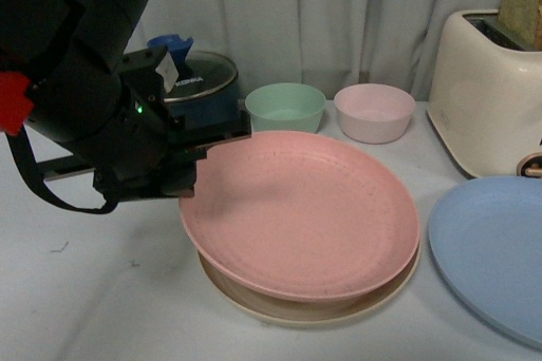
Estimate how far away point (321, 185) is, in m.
0.50
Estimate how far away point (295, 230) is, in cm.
43.4
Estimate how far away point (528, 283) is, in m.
0.40
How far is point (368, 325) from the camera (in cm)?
36.0
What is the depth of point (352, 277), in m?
0.39
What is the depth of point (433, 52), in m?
0.61
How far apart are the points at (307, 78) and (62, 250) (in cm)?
42.1
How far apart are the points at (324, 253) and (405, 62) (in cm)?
36.3
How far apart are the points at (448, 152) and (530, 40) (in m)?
0.17
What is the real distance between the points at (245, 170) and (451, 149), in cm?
27.6
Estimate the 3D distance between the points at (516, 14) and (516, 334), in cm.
39.3
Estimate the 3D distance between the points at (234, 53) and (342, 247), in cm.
35.9
